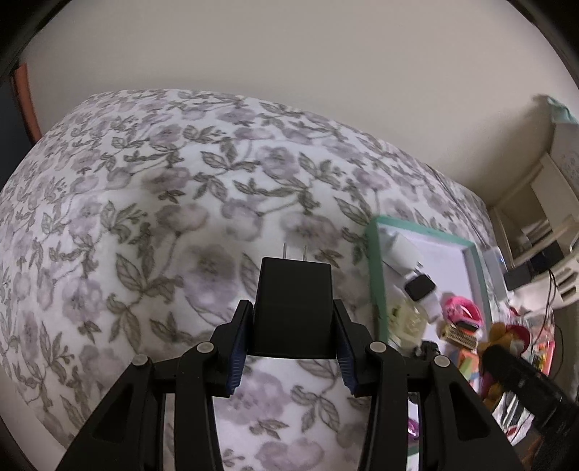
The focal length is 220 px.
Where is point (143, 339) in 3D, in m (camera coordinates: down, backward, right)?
(0.088, -0.171, -0.142)

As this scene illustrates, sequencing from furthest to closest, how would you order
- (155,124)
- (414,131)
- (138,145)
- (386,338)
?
(414,131) > (155,124) > (138,145) > (386,338)

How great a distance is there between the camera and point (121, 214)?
0.224 meters

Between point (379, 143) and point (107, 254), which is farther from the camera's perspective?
point (379, 143)

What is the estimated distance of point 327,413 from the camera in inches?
6.85

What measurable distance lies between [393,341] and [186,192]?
1.011ft

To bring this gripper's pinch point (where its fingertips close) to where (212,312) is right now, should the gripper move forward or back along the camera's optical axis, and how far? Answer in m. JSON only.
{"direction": "forward", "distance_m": 0.071}

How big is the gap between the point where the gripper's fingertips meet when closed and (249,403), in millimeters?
119

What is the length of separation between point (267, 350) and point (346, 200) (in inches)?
10.19

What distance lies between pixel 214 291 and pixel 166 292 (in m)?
0.051

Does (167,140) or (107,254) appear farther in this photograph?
(167,140)

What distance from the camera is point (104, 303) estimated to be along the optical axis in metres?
0.173

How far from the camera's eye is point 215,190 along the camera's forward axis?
268mm

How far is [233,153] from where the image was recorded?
0.998 feet

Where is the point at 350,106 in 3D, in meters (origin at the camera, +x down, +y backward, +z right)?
(-0.304, -0.391, 0.132)

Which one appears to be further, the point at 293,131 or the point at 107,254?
the point at 293,131

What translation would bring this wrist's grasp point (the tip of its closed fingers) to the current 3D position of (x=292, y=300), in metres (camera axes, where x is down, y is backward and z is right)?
(-0.011, 0.030, 0.002)

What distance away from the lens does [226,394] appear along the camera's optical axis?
0.215 ft

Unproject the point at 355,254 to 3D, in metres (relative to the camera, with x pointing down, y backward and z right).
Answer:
(0.007, -0.265, 0.083)

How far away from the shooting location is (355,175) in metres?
0.333

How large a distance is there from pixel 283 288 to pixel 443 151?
1.798 feet

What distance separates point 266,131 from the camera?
0.348m

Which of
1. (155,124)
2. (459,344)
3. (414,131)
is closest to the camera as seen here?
(459,344)

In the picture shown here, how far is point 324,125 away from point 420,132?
0.228 m

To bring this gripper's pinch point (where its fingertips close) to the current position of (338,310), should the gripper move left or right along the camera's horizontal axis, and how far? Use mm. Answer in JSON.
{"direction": "right", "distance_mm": 23}

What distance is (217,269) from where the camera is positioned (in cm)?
22.3

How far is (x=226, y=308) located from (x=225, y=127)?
0.996 ft
